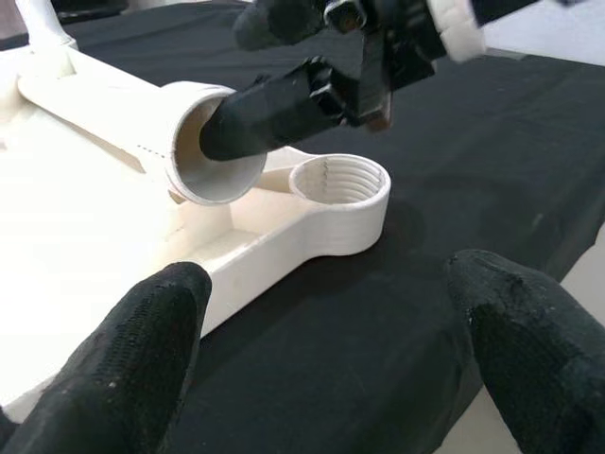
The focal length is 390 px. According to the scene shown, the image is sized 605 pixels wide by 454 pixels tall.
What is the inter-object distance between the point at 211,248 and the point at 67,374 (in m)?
0.197

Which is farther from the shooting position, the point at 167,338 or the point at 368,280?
the point at 368,280

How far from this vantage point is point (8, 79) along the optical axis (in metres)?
0.398

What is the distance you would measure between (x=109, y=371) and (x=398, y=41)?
0.163 m

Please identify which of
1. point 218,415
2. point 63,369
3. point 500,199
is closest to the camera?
point 63,369

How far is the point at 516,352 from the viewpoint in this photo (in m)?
0.071

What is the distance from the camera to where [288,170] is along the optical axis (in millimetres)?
275

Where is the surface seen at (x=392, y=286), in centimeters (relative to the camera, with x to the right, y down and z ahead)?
(5.4, 3.9, 24.4)

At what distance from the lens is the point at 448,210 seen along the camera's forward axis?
0.973ft

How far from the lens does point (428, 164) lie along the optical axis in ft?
1.136

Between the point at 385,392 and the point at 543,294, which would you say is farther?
the point at 385,392

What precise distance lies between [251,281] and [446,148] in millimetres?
239

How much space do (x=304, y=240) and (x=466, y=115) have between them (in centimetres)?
27.8

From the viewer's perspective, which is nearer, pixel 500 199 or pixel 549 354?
pixel 549 354

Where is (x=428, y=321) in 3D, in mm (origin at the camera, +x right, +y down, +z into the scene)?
(71, 56, 225)

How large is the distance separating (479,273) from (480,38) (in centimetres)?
11.4

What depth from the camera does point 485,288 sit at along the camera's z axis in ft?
0.267

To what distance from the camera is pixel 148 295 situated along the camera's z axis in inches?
2.99

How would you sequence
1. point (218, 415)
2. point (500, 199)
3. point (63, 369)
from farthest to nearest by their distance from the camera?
point (500, 199) → point (218, 415) → point (63, 369)

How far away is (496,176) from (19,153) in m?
0.423

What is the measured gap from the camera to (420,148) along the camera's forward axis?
36.5 cm

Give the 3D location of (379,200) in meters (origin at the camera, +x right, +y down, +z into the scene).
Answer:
(0.045, -0.016, 0.243)

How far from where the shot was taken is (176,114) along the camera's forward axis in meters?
0.182
